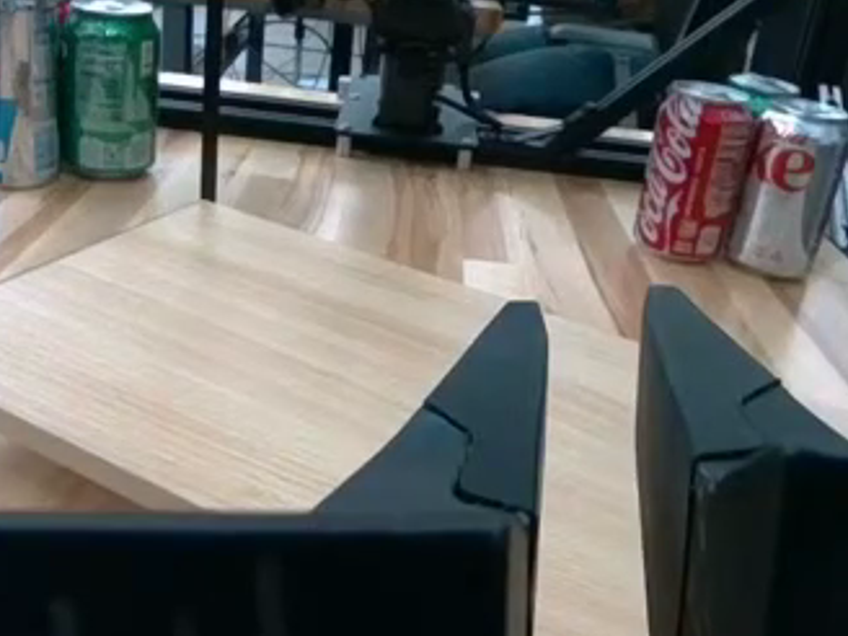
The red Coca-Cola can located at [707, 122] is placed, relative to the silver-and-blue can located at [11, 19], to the right in this shot.
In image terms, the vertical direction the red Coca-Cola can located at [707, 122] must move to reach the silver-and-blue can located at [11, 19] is up.
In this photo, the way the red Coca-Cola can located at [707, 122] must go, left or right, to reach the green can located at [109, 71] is left.
